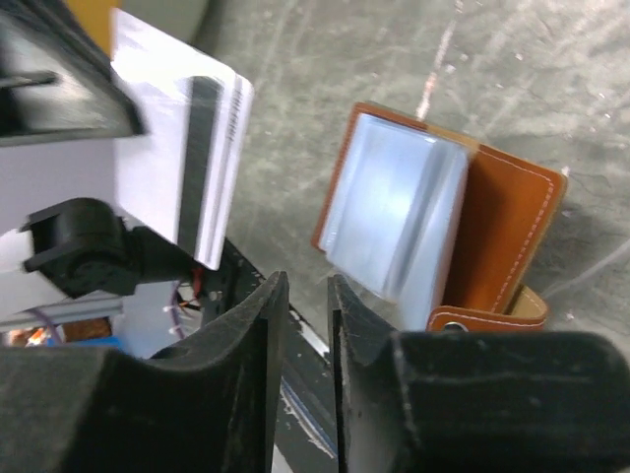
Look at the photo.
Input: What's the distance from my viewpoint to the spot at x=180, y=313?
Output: 19.4 inches
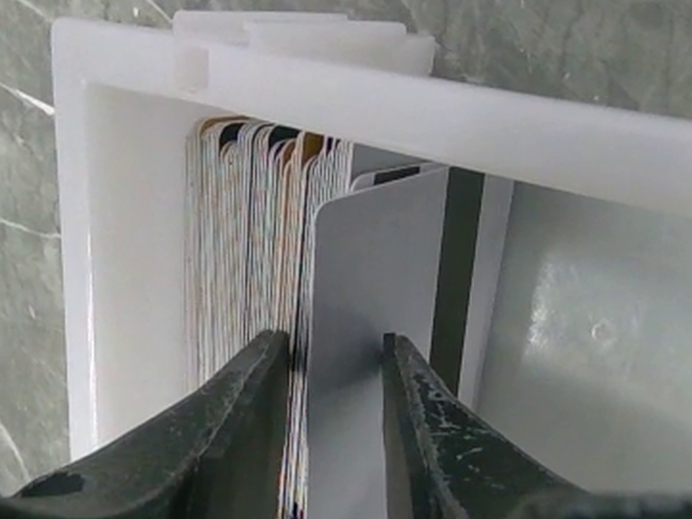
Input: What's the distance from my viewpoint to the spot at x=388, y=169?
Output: 5.5 inches
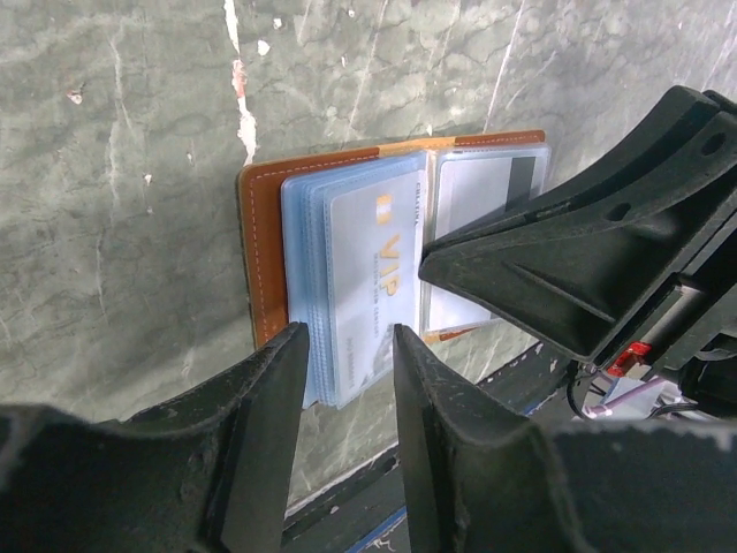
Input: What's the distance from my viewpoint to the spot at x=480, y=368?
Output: 11.4 inches
